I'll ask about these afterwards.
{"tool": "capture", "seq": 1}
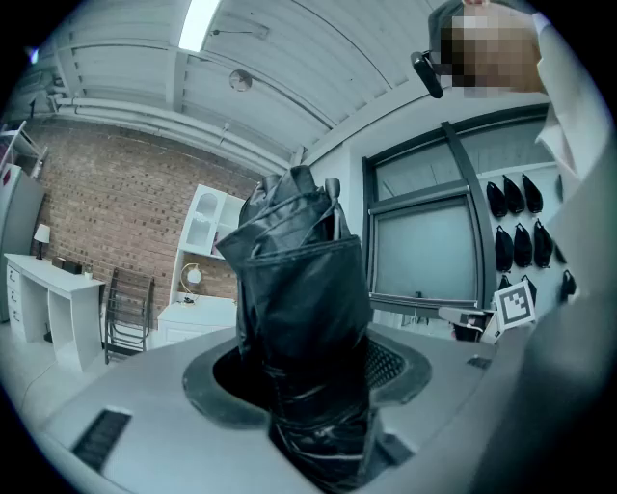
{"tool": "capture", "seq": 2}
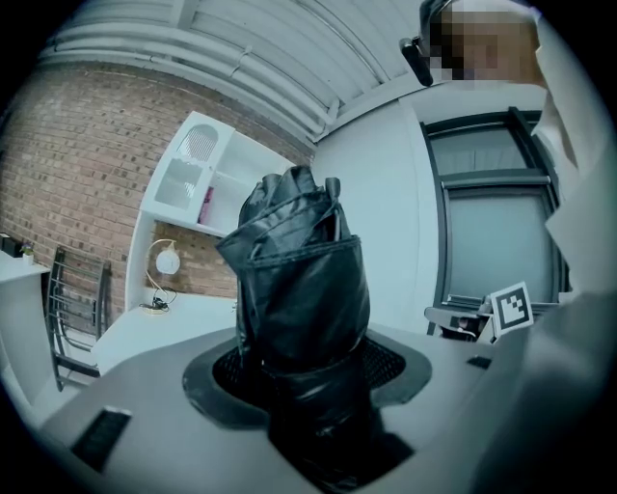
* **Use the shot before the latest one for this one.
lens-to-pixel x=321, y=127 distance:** 5.0ft
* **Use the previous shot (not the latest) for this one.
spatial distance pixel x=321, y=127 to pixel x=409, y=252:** 5.7ft
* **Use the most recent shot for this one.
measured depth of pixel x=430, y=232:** 2.0ft
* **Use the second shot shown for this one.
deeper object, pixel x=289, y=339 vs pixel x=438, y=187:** Pixel x=438, y=187
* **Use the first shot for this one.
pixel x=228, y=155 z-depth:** 5.4ft
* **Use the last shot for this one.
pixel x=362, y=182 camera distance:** 3.3ft
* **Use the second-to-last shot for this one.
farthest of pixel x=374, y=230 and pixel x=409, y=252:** Pixel x=374, y=230
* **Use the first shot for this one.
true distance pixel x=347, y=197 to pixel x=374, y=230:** 1.3ft
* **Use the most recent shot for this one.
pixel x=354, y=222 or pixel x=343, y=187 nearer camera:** Pixel x=354, y=222
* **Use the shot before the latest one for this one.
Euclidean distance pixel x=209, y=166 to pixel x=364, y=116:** 6.3ft
